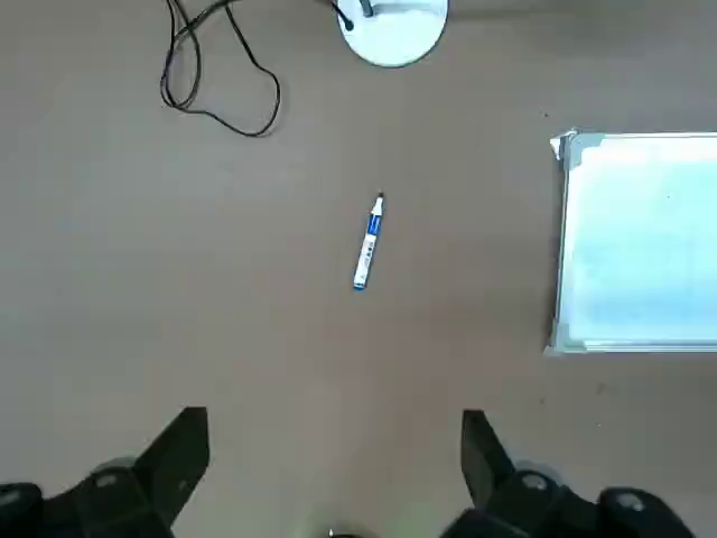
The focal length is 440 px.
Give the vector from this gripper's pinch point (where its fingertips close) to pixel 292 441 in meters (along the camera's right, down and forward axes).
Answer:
(-0.094, 0.202, 0.504)

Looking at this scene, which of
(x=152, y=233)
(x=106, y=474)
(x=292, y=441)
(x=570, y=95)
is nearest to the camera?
(x=106, y=474)

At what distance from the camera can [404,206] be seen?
0.59m

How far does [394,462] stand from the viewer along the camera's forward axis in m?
0.66

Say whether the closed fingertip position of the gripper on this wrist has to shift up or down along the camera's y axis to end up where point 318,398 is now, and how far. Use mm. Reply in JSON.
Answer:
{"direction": "down", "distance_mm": 133}

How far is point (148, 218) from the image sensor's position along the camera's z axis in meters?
0.61

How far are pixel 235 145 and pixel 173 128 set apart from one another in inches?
3.53

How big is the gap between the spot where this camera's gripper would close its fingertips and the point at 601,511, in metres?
0.09

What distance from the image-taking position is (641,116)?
55.7 centimetres

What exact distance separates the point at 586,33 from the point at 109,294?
74.1cm

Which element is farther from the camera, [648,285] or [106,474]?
[648,285]

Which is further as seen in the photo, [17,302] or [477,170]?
[17,302]

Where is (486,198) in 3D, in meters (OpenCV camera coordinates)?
(0.171, -0.103, 0.587)

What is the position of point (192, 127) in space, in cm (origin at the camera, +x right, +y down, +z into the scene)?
(-22.9, -20.2, 59.0)

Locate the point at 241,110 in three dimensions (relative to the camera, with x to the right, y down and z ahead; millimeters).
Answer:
(-160, -222, 583)

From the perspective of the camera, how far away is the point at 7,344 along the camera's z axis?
657 millimetres

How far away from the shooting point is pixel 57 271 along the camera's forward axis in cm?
63.3

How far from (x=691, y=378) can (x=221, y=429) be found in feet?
2.27

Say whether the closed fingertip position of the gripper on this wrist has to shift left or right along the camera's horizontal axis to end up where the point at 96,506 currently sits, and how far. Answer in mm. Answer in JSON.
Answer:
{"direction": "left", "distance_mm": 45}

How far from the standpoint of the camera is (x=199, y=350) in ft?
2.11

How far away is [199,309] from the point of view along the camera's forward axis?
2.076 ft

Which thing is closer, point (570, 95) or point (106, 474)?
point (106, 474)

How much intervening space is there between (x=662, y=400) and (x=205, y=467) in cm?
69.7

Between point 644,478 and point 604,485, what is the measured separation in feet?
0.19

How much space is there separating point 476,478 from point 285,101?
55.8 centimetres

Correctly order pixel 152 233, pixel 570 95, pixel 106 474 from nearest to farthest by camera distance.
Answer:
pixel 106 474 < pixel 570 95 < pixel 152 233

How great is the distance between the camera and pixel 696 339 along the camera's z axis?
1.965ft
